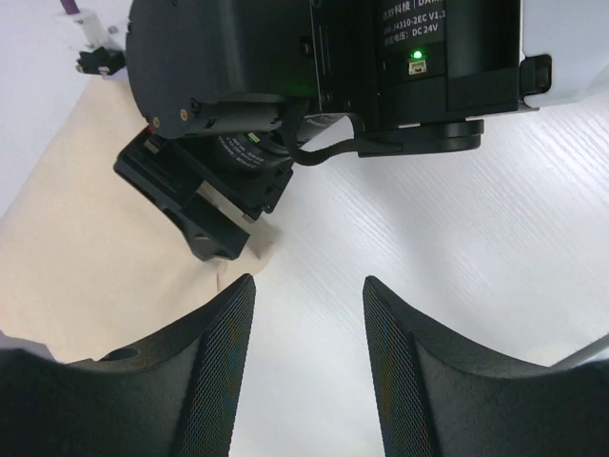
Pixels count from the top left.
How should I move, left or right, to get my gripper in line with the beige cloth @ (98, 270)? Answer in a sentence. In the photo, the beige cloth @ (98, 270) is found to the left of the gripper.
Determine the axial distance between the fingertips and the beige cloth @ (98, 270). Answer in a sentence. In the gripper's forward direction, the gap from the tips to the beige cloth @ (98, 270) measures 4.9 inches.
